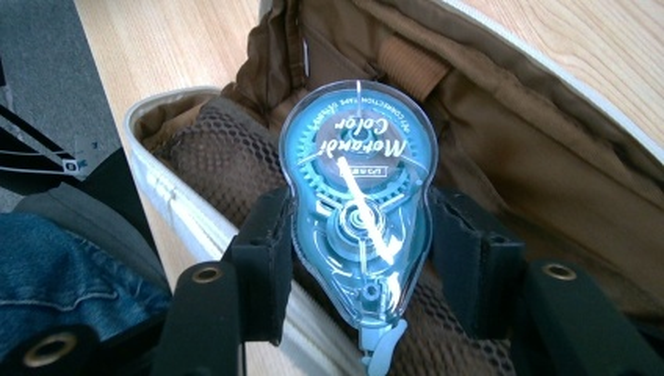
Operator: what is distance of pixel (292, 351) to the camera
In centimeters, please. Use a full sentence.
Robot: Looking through the camera, pixel (292, 351) is about 10.2cm away.
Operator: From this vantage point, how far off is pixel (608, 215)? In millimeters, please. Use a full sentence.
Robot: Along the camera's viewing axis, pixel (608, 215) is 110mm out.
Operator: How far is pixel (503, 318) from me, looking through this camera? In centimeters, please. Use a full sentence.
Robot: The distance between the lens and pixel (503, 318) is 7.2cm.
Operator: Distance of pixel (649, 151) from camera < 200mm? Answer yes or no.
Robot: yes
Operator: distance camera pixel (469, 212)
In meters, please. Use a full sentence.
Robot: Along the camera's viewing axis, pixel (469, 212) is 0.082m out.
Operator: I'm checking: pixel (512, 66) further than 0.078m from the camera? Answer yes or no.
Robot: yes
